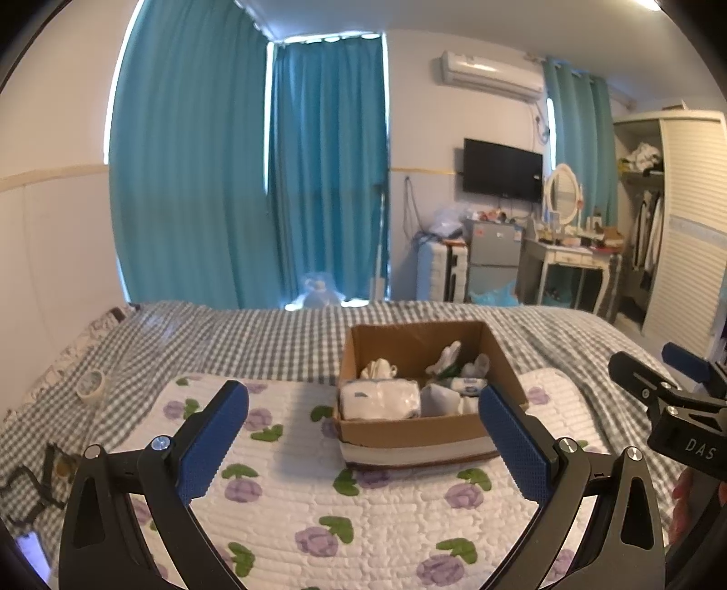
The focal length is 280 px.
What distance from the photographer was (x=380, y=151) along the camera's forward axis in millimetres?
1985

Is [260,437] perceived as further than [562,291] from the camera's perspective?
No

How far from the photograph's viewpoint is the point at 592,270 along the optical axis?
1852 mm

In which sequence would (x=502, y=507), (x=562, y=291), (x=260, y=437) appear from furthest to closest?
(x=562, y=291)
(x=260, y=437)
(x=502, y=507)

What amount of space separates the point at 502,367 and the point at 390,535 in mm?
258

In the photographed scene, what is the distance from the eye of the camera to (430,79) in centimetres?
164.6

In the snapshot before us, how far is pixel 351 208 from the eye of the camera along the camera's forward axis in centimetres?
213.6

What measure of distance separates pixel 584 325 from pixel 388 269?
176.5 centimetres

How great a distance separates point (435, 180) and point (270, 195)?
129.7 centimetres

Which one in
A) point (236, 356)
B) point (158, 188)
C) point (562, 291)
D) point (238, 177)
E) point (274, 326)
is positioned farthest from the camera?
point (562, 291)

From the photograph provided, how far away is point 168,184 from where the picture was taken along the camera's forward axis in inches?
35.07

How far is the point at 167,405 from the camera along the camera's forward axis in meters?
0.382

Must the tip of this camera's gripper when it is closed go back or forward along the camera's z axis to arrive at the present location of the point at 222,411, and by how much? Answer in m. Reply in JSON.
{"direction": "back", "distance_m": 0.046}

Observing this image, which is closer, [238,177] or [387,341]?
[387,341]

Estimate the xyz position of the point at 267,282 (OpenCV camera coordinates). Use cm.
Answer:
(-69.9, -17.1, 203.4)

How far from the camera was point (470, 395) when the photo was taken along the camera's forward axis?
35.1 cm

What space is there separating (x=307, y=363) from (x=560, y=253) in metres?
1.996

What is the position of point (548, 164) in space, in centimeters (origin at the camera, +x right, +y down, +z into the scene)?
(160.4, -120.1, 177.0)

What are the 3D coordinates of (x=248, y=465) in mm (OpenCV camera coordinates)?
(-149, 215, 309)

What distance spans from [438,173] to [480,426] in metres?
2.081

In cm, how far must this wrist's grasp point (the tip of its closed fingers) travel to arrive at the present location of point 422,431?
17.9

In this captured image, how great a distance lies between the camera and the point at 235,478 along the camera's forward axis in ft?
0.944

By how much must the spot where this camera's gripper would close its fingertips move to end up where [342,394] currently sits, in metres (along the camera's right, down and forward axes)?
(-0.019, 0.061, 0.161)

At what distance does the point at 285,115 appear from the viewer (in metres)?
1.823

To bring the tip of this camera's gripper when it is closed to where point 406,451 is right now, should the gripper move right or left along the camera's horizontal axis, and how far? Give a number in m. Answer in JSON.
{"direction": "right", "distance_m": 0.052}

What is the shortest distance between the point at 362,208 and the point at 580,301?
2.188m

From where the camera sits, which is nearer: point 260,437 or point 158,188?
point 260,437
